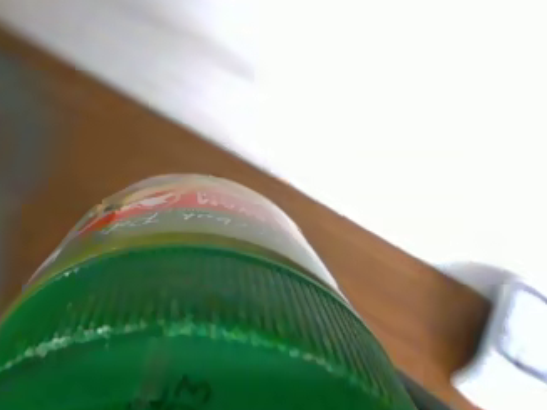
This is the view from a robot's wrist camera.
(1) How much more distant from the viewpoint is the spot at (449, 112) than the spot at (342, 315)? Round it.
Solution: 48 cm.
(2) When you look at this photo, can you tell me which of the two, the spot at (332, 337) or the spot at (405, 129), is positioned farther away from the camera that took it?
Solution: The spot at (405, 129).
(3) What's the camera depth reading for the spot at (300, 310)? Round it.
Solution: 6 cm.
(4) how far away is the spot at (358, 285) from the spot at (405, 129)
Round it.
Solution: 19 cm.
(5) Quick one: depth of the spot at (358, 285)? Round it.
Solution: 66 cm.
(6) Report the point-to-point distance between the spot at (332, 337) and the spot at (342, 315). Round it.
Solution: 1 cm.
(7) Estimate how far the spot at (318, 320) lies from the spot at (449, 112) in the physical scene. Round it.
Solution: 52 cm.
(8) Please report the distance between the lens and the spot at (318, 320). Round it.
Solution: 6 cm.
